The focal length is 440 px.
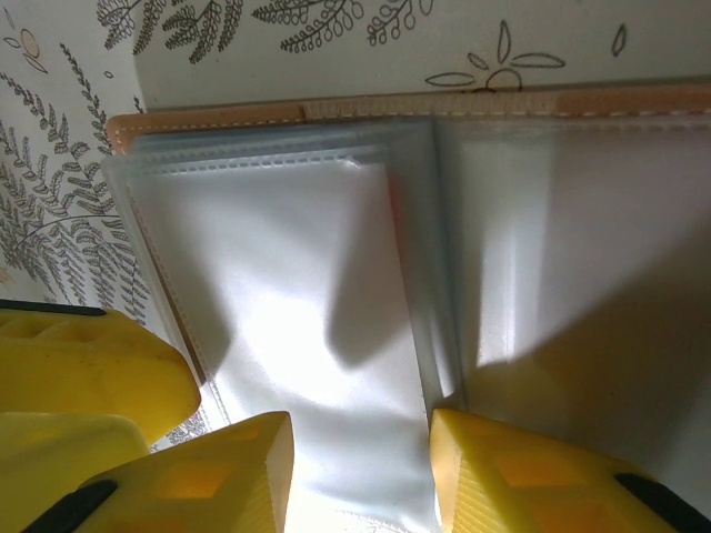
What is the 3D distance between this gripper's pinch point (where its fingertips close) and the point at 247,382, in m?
0.038

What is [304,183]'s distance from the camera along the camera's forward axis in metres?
0.073

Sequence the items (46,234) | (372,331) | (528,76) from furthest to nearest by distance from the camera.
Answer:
(46,234) → (372,331) → (528,76)

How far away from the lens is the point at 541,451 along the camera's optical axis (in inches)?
2.79

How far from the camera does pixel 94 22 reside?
0.102 m

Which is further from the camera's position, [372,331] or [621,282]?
[372,331]

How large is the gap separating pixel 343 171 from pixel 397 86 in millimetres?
17

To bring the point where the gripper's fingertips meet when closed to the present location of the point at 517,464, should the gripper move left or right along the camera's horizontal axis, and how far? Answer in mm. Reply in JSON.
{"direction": "right", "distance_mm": 24}

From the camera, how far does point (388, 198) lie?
0.070 meters

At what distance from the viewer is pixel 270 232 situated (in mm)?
82

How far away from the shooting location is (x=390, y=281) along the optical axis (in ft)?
0.259

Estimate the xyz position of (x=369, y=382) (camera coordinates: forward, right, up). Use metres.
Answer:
(0.095, 0.002, -0.026)

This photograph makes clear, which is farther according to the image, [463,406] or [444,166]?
[463,406]

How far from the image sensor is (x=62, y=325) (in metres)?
0.107

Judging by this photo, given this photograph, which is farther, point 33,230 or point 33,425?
point 33,230

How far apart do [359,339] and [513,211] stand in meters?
0.040

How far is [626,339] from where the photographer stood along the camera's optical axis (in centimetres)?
6.9

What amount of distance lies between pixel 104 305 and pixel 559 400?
0.546 feet

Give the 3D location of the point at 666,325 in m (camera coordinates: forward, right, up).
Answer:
(0.065, 0.046, -0.009)

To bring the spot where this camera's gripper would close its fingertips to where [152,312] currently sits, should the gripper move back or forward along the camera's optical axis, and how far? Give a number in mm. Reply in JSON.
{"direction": "forward", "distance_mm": 60}

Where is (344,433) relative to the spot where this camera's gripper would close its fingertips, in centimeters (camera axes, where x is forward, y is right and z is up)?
(1.5, -0.5, -0.6)

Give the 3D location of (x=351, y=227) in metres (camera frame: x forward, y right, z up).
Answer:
(0.074, -0.001, 0.007)

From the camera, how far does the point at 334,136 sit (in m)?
0.070

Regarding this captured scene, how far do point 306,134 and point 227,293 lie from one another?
44 millimetres

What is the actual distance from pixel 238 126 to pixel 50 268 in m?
0.144

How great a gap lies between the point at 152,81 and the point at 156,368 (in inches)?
2.63

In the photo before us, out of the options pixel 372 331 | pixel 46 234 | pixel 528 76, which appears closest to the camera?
pixel 528 76
